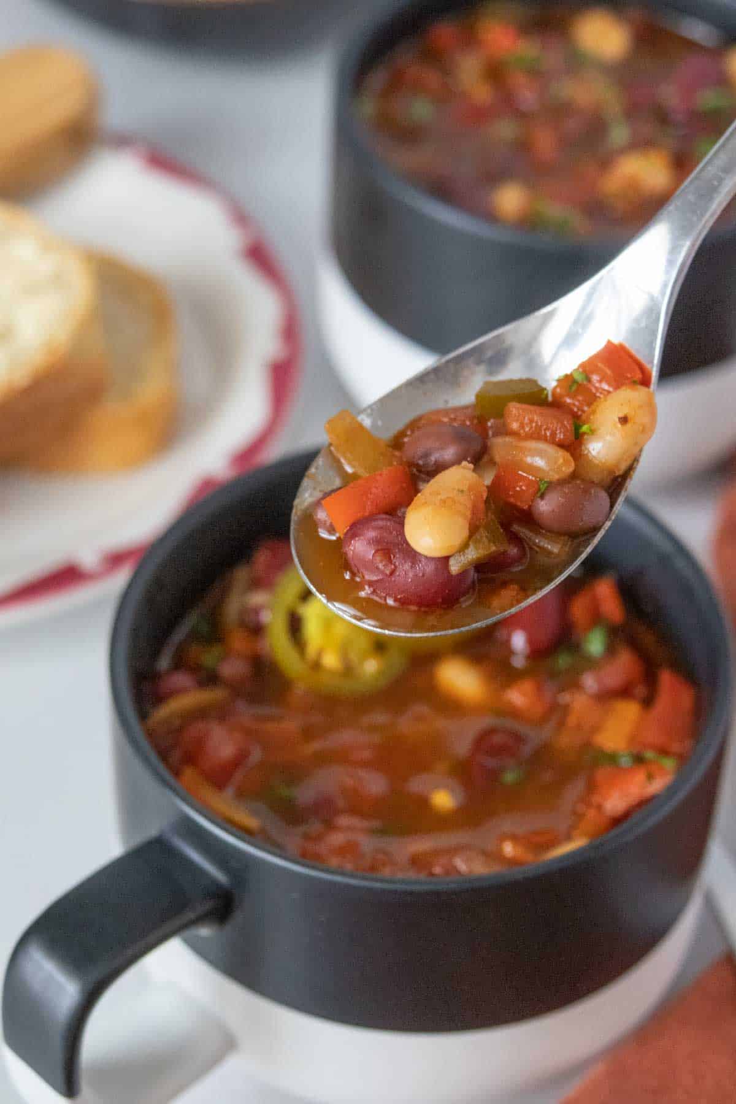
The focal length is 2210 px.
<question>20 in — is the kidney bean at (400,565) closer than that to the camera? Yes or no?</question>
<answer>Yes</answer>
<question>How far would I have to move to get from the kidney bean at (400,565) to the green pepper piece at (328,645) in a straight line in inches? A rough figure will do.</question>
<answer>2</answer>
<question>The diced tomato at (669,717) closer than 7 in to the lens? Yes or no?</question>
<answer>No</answer>
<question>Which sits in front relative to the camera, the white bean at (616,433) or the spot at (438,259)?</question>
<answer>white bean at (616,433)</answer>
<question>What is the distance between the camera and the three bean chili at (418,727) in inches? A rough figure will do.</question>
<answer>15</answer>
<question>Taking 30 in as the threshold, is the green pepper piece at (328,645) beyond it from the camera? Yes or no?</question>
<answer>No</answer>
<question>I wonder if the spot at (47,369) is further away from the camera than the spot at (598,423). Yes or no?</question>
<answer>Yes</answer>
